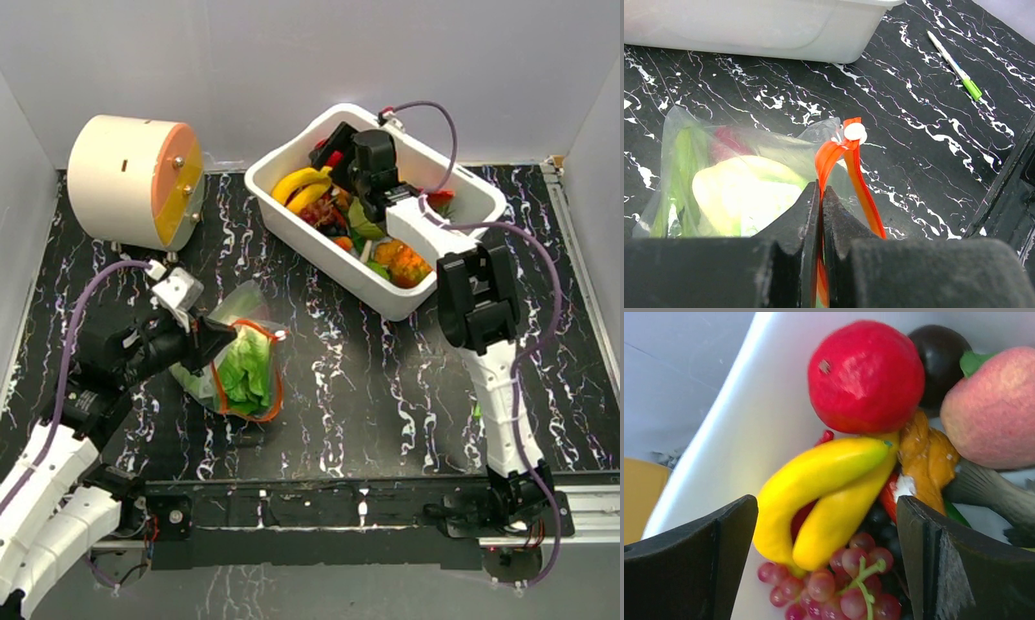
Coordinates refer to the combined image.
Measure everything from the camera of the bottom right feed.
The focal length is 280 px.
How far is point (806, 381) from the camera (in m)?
0.197
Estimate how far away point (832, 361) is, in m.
0.154
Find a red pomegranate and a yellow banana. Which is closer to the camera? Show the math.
Red pomegranate: at (865, 376), depth ≈ 14.9 cm
Yellow banana: at (825, 488), depth ≈ 19.4 cm
Compare the depths: 14.9 < 19.4
Answer: red pomegranate
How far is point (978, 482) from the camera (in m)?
0.193
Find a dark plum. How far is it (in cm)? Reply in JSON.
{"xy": [941, 354], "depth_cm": 18.6}
